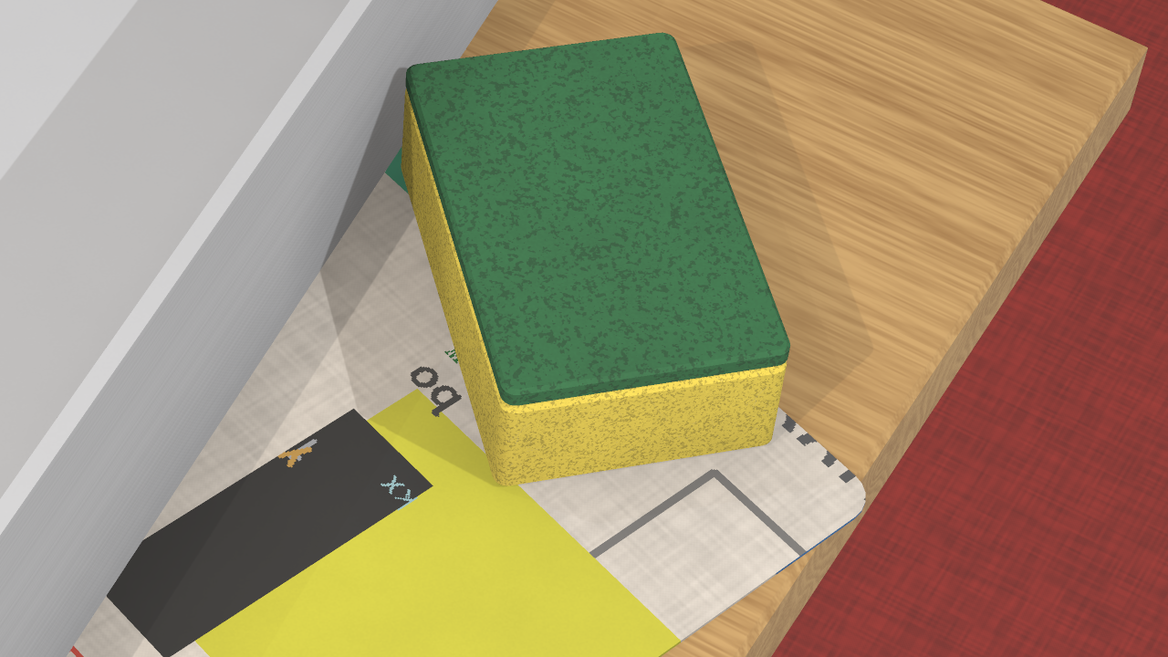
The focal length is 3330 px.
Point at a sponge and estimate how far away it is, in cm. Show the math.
Position in the image: (590, 258)
Opposite edges: (439, 299), (739, 210)
Size in the image = sqrt((739 - 439)^2 + (299 - 210)^2) = 313 px
True size: about 7.9 cm
Distance from the camera = focal length * true size / size in the image = 3330 * 7.9 / 313 = 84.0 cm
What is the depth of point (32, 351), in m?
0.827
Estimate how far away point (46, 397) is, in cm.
81.8
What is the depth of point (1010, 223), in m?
0.886
